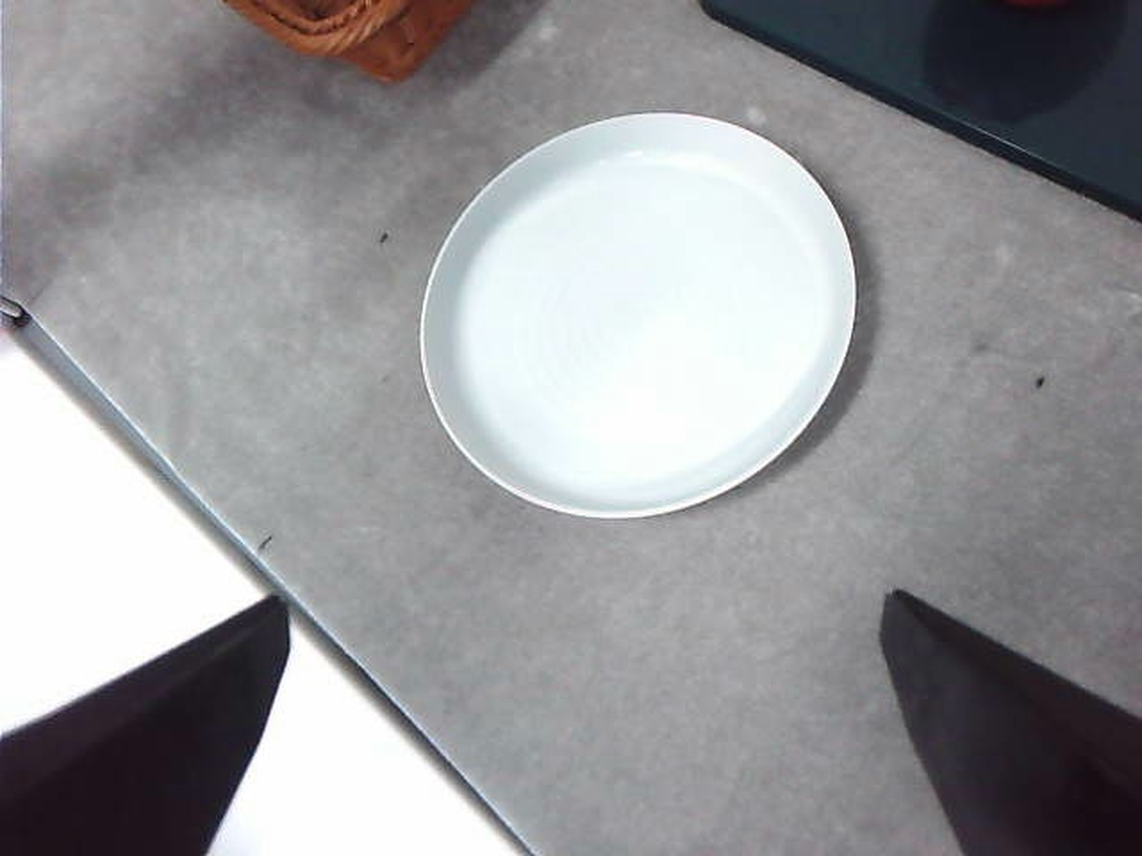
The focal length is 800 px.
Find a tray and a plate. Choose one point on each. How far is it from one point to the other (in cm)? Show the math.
Tray: pixel (964, 74), depth ≈ 34.6 cm
Plate: pixel (639, 312), depth ≈ 35.2 cm
Offset in the image plane ≈ 17.1 cm
Depth offset = 35.2 - 34.6 = 0.6 cm
Total distance = sqrt(offset in the image plane^2 + depth offset^2) = sqrt(17.1^2 + 0.6^2) = 17.1 cm
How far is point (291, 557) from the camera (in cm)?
36.3
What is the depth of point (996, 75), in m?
0.342
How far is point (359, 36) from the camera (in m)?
0.373
